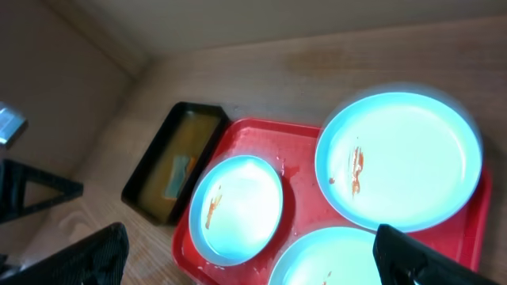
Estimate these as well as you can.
### Determine the lateral and vertical displacement of the end effector required to align it with the sauce-streaked plate located at (328, 258) in the tool frame. Answer in m. Reply in plain English.
0.097 m to the right and 0.200 m down, then it's aligned.

### Would the sauce-streaked plate located at (328, 258) remain out ahead of the end effector after it moves 0.2 m forward?
No.

### Side offset from my fingertips to the tray located at (282, 142)? Answer in m. Tell me briefly.
0.053 m to the right or so.

